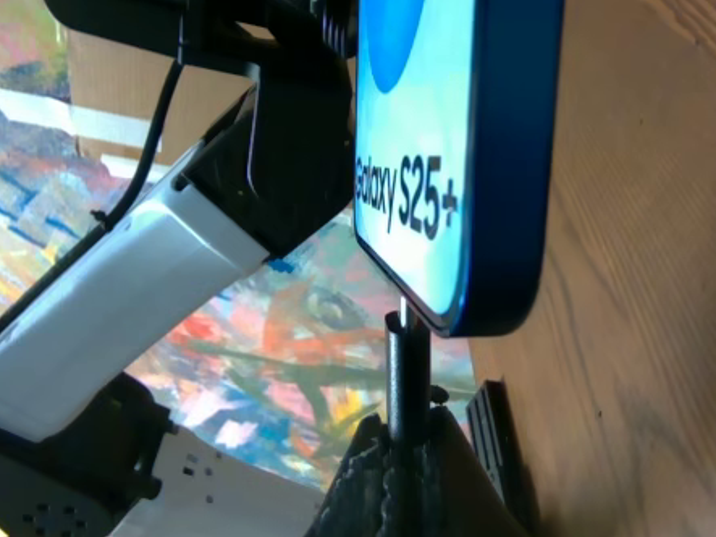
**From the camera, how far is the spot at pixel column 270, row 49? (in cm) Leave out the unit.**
20.7

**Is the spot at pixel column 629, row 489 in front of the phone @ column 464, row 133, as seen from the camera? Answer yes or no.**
no

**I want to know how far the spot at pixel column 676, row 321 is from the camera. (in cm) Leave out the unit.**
36.0

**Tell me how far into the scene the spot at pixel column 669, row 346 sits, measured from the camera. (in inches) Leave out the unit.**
14.2

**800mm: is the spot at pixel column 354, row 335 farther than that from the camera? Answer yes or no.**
yes

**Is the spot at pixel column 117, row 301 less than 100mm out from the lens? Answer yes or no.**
no

